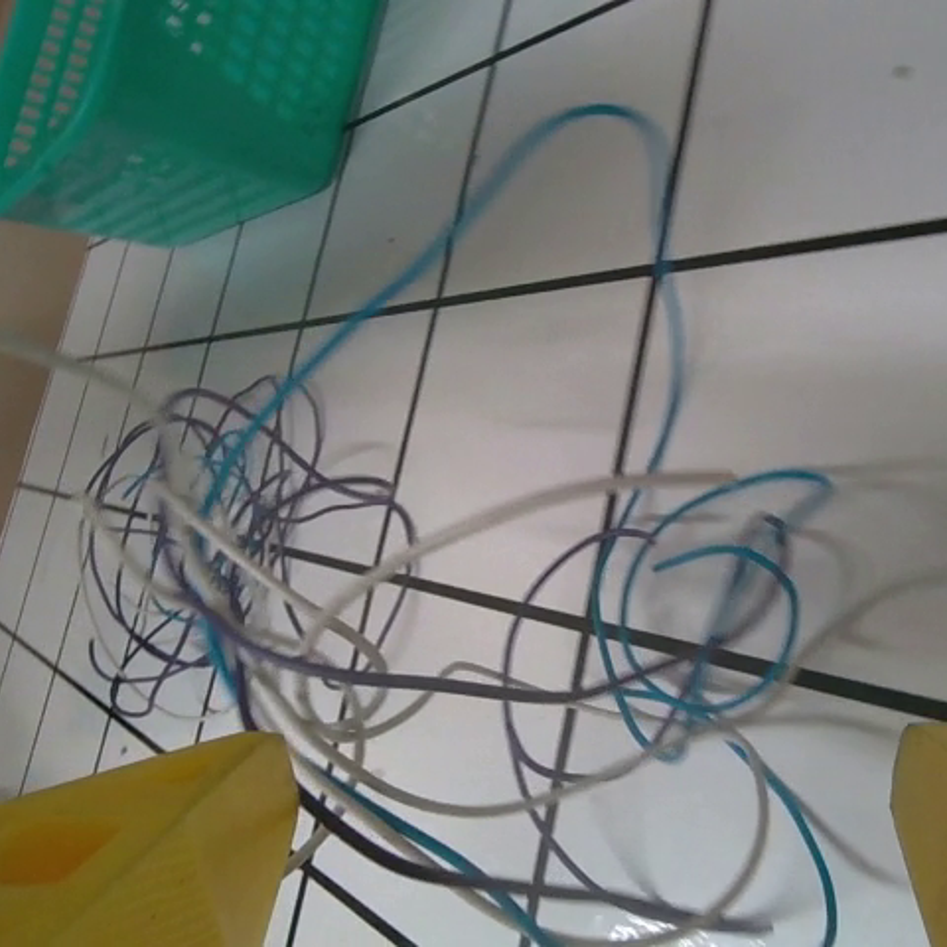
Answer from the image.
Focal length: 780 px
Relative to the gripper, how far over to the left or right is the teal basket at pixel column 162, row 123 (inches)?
6.3 inches left
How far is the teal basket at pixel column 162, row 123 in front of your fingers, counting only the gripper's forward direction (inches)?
10.1 inches
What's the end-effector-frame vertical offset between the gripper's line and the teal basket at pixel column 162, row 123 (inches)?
2.5 inches up
